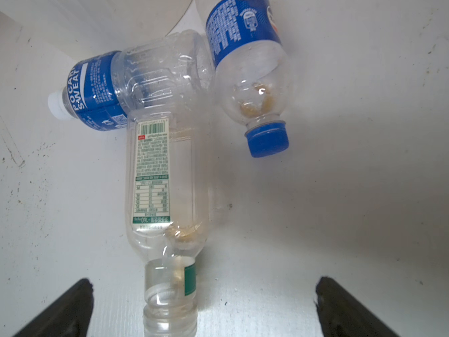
Input: how long is the green-and-white label at column 151, row 204
In cm, please. Round it. Just the number.
Output: 8
Input: Quick one: depth of the blue cap at column 268, row 138 (cm)? Round it. Just the number.
Output: 17
Input: Which is closer: the white cap at column 55, row 98, the green-and-white label at column 151, row 204?
Output: green-and-white label
Input: the blue cap at column 268, row 138 how wide
In cm, please. Round it. Just the number.
Output: 3
Input: What distance separates the blue label at column 241, row 20 from the camera (cm)? Round it. Just the number.
Output: 17
Input: what is distance between the white cap at column 55, row 98 and the green-and-white label at column 151, row 204
In cm, please. Round it. Just the number.
Output: 15
